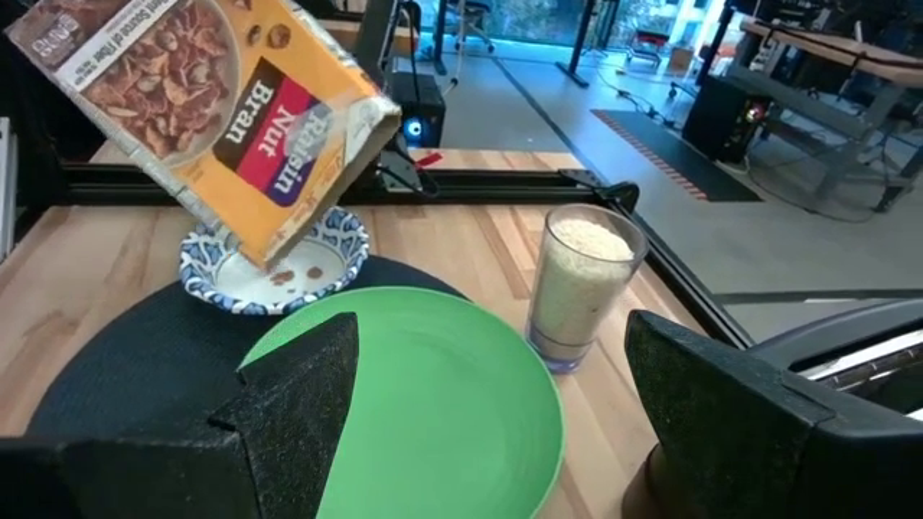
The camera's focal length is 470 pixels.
If you push the cup sideways from its right side, as seen from the camera, does it move toward the gripper or away from the gripper? Toward the gripper.
Relative to the cup, is a leftward gripper move in the camera view a move toward or away from it? Away from.
